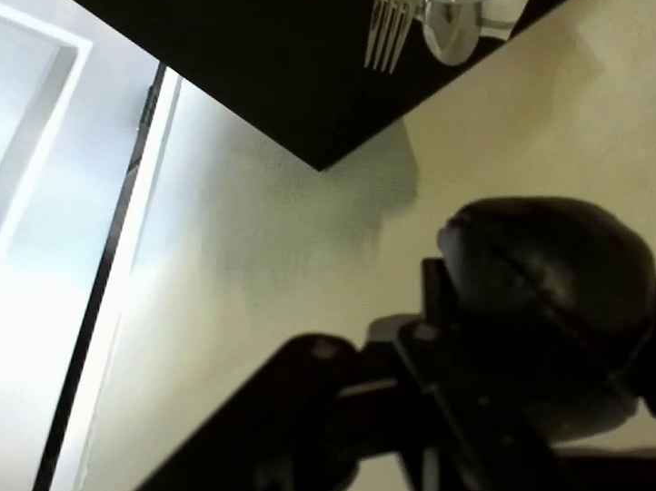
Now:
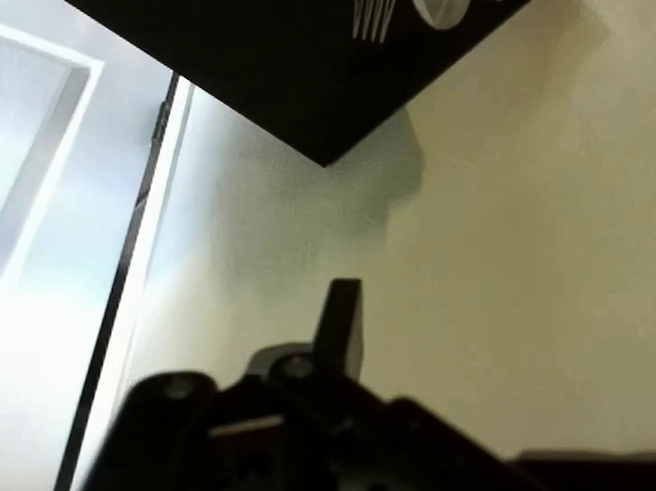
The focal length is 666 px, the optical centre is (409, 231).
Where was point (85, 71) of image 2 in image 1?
[73, 50]
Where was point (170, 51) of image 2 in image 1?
[179, 59]
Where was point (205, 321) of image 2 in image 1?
[195, 313]
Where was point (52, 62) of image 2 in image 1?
[40, 39]
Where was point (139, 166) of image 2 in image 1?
[126, 149]
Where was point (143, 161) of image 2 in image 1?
[130, 144]
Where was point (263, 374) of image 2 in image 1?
on the gripper
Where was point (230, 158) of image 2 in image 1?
[221, 151]
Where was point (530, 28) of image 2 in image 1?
[527, 54]
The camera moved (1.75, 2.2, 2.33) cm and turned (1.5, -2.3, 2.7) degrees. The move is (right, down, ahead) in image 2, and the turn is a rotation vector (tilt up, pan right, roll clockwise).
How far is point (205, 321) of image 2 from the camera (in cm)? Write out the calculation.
In image 1: (195, 313)
Lens distortion: small
With the camera's turn undone = (195, 313) rotated by (-1.5, 2.3, -2.7) degrees = (228, 339)
Shift in x = 228 - 205 = 23 px
Pixels from centre = 228 - 409 = -181 px
Depth = (focal length * move right - pixels from centre * move ahead) / shift = (666 * 1.75 - (-181) * 2.33) / 23 = (1165.5 - (-421.73)) / 23 = 1587.23 / 23 = 69.0 cm
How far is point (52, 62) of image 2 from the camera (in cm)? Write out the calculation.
In image 1: (40, 39)
Lens distortion: small
With the camera's turn undone = (40, 39) rotated by (-1.5, 2.3, -2.7) degrees = (69, 78)
Shift in x = 69 - 52 = 17 px
Pixels from centre = 69 - 409 = -340 px
Depth = (focal length * move right - pixels from centre * move ahead) / shift = (666 * 1.75 - (-340) * 2.33) / 17 = (1165.5 - (-792.2)) / 17 = 1957.7 / 17 = 115.2 cm
